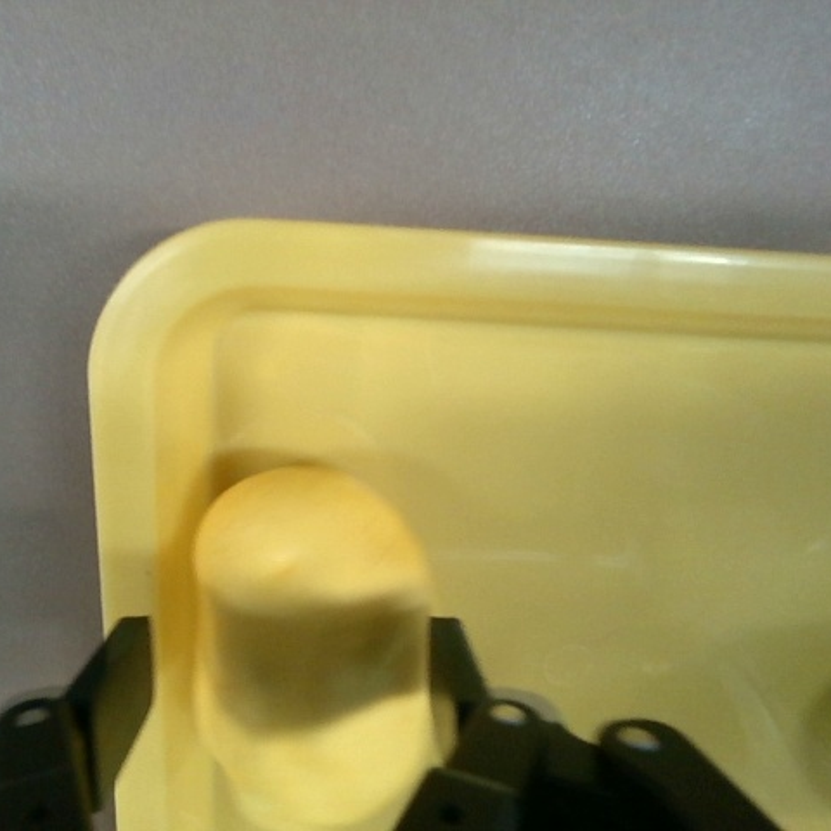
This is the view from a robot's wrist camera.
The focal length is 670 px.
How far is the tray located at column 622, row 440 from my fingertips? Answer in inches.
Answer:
4.3 inches
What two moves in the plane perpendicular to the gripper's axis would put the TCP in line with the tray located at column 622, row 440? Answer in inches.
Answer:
3.5 inches to the right, then 2.2 inches up
